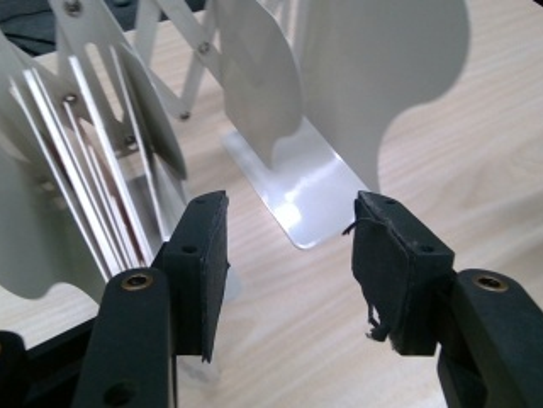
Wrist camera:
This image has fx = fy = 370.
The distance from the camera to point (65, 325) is 10.0 inches.
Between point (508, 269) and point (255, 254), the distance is 7.7 inches.
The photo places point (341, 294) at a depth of 10.7 inches.
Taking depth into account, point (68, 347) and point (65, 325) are 8.9 inches apart.
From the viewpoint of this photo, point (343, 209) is 12.1 inches away.
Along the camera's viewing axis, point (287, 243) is 11.5 inches out.
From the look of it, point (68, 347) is 2.5 inches from the camera.
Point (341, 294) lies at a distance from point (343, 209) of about 2.8 inches.
